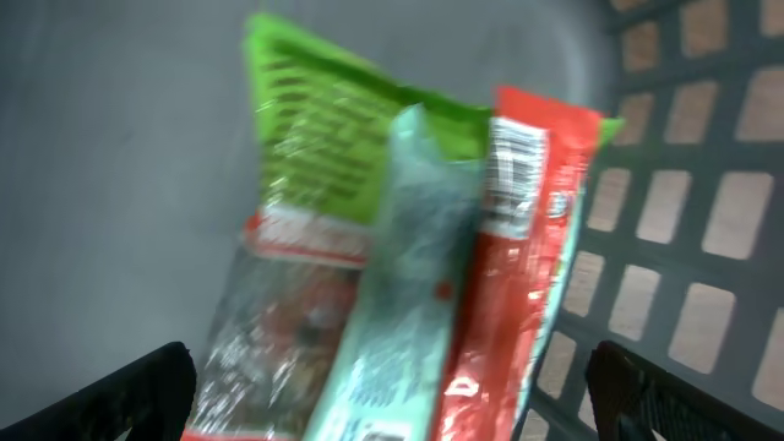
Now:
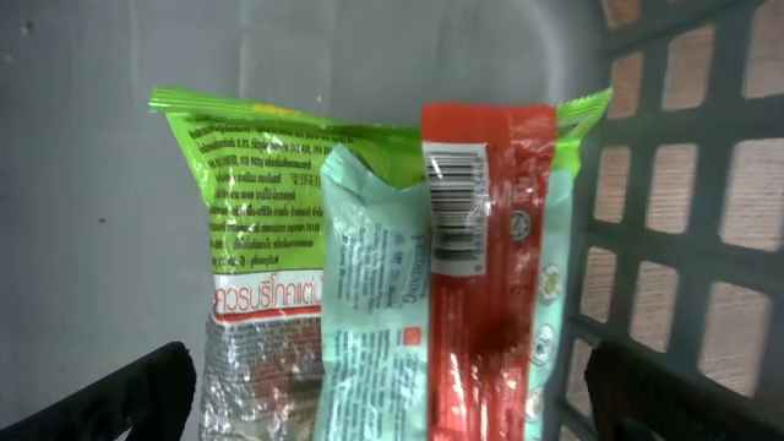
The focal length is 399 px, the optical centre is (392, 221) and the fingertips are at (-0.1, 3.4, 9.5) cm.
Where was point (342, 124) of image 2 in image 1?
[415, 88]
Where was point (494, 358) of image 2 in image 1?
[515, 318]
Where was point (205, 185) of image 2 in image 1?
[262, 117]
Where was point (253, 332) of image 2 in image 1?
[286, 269]
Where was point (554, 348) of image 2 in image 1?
[548, 327]
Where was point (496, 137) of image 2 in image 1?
[556, 127]
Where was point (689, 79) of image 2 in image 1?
[690, 120]
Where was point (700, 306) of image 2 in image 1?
[675, 305]
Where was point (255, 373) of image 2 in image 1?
[278, 310]
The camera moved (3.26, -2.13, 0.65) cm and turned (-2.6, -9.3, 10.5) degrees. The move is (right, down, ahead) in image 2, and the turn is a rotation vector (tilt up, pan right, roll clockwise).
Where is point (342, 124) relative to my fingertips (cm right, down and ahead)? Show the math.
Match in image 1: (415, 88)
Lens distortion: small
Without the rotation = (415, 88) rotated by (2.6, 9.3, -10.5) degrees = (454, 57)
Disparity in x = 454 − 342 = 112 px
Pixels from centre = 454 − 392 = 62 px
Depth = (focal length × move right − pixels from centre × move ahead) ÷ disparity = (399 × 3.26 − 62 × 0.65) ÷ 112 = (1300.74 − 40.3) ÷ 112 = 1260.44 ÷ 112 = 11.3 cm
Right of the camera = (x − centre x) × depth ÷ focal length = (342 − 392) × 11.3 ÷ 399 = -1.4 cm
Down from the camera = (y − centre y) × depth ÷ focal length = (124 − 221) × 11.3 ÷ 399 = -2.7 cm
Offset = (right, down, depth) − fingertips = (-1.4, -2.7, 11.3) − (-0.1, 3.4, 9.5) = (-1.3, -6.1, 1.8) cm
If I closed now, would that point be between the fingertips? no
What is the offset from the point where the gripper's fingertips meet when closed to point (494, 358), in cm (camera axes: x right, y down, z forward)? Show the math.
Match in image 1: (515, 318)
Lens distortion: small
Without the rotation = (515, 318) rotated by (2.6, 9.3, -10.5) degrees = (604, 274)
Disparity in x = 604 − 494 = 110 px
Pixels from centre = 604 − 392 = 212 px
Depth = (focal length × move right − pixels from centre × move ahead) ÷ disparity = (399 × 3.26 − 212 × 0.65) ÷ 110 = (1300.74 − 137.8) ÷ 110 = 1162.94 ÷ 110 = 10.6 cm
Right of the camera = (x − centre x) × depth ÷ focal length = (494 − 392) × 10.6 ÷ 399 = 2.7 cm
Down from the camera = (y − centre y) × depth ÷ focal length = (358 − 221) × 10.6 ÷ 399 = 3.6 cm
Offset = (right, down, depth) − fingertips = (2.7, 3.6, 10.6) − (-0.1, 3.4, 9.5) = (2.8, 0.2, 1.1) cm
If I closed now, would that point be between the fingertips? maybe
